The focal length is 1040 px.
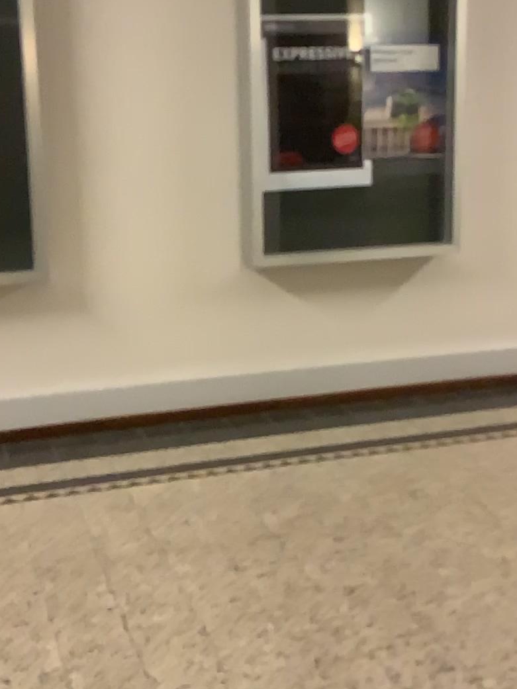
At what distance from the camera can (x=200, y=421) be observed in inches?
191

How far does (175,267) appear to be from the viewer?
15.8 ft

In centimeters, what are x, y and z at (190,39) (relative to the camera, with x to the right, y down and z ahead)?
(-31, -138, 460)

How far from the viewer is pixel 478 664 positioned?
2833 millimetres

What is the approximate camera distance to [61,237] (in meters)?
4.61

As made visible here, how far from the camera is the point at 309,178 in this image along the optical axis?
4.82 metres

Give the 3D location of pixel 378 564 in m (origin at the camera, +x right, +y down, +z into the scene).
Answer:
(0.39, 0.71, 3.43)

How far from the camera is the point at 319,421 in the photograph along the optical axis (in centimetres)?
487

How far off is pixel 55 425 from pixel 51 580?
4.88 feet

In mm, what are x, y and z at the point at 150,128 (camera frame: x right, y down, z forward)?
(-490, -979, 4633)

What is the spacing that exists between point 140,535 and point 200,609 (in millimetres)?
591

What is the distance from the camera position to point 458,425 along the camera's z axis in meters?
4.75

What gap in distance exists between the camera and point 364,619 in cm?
308

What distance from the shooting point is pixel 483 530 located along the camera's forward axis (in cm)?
366
